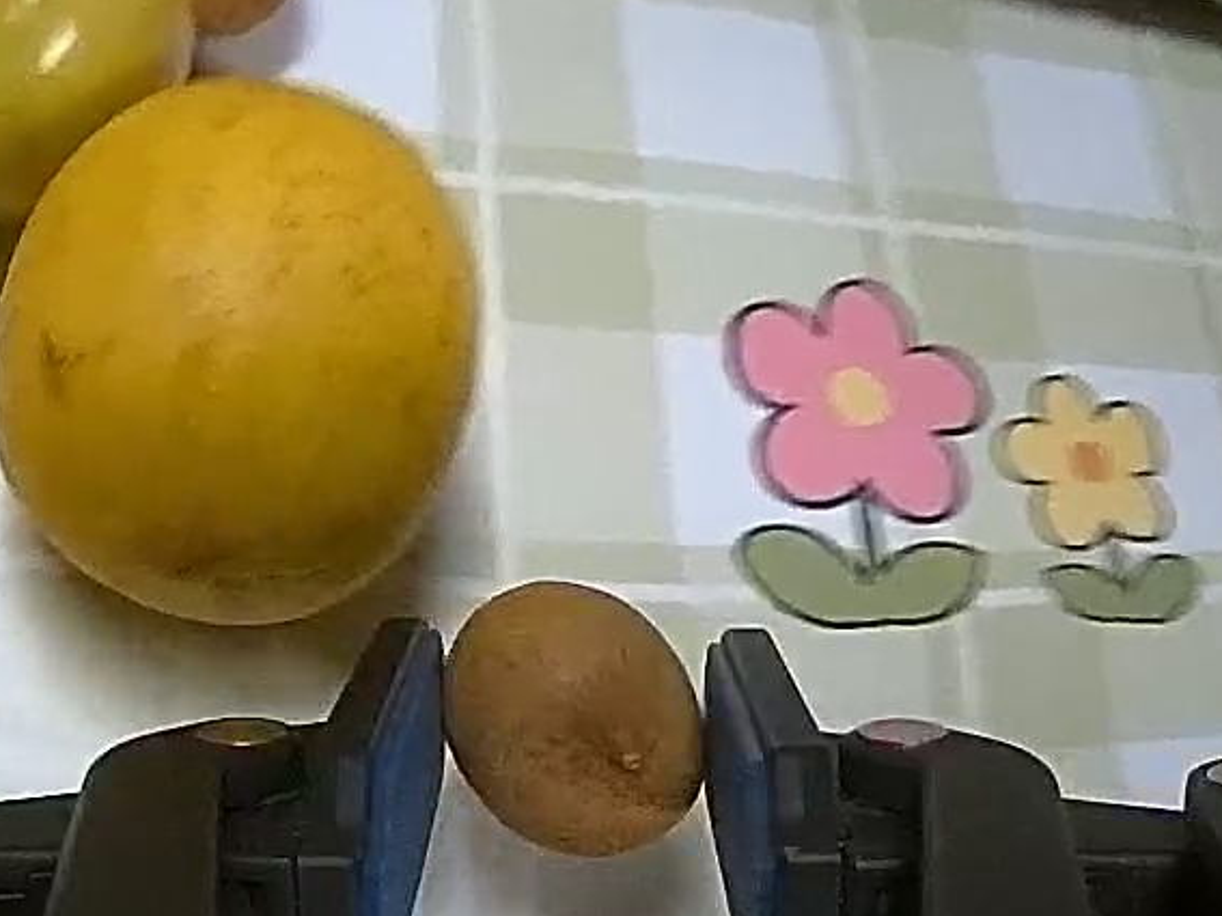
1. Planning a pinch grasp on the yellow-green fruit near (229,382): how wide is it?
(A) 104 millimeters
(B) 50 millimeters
(B)
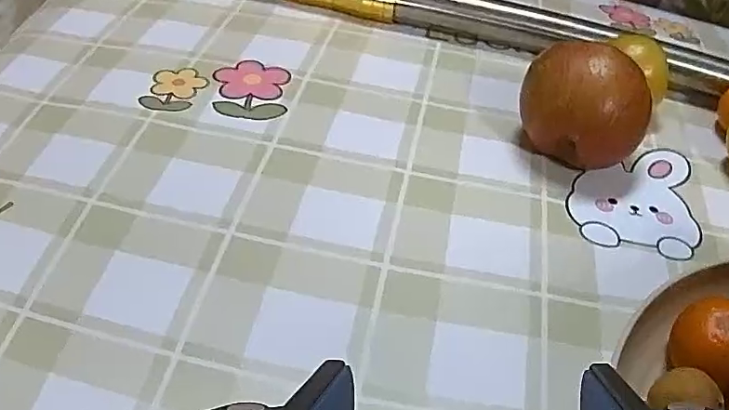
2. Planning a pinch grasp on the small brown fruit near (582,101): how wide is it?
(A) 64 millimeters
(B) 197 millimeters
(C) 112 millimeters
(A)
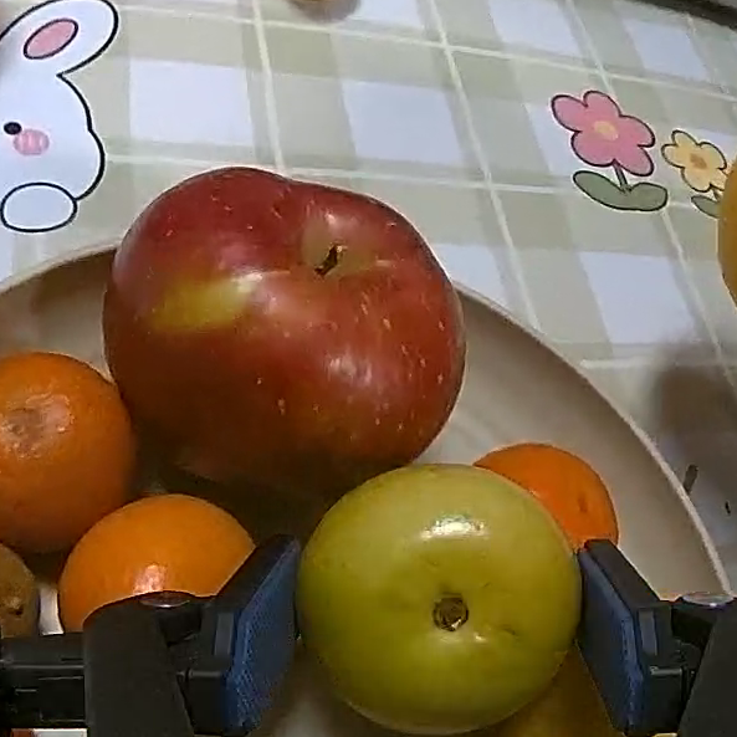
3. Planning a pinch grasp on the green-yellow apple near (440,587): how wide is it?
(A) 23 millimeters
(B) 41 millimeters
(B)
